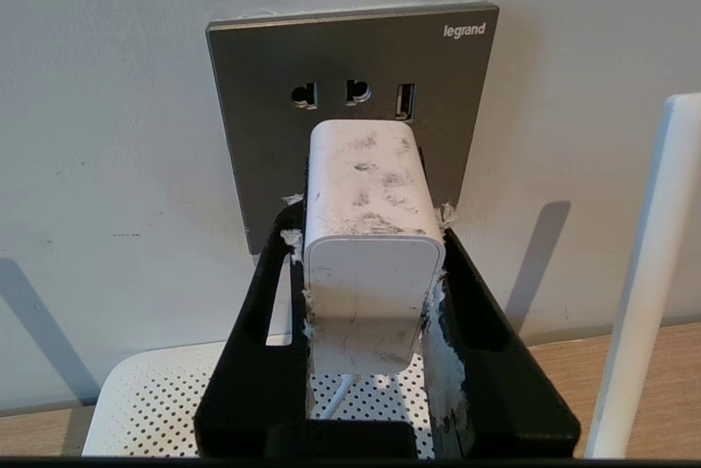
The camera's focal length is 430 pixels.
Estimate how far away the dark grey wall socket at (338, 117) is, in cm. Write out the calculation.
Real size ~ 8.1 cm
Endpoints: (227, 139), (481, 90)
Size in pixels = sqrt((481 - 227)**2 + (139 - 90)**2) = 259 px
Depth = focal length * real size / size in pixels = 430 * 8.1 / 259 = 13.4 cm
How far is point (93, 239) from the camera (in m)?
0.168
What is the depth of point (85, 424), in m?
0.227
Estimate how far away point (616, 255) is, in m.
0.204
